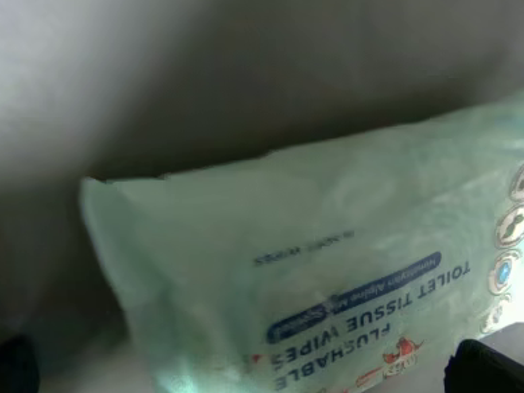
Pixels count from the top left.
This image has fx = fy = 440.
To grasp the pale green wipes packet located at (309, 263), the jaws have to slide right.
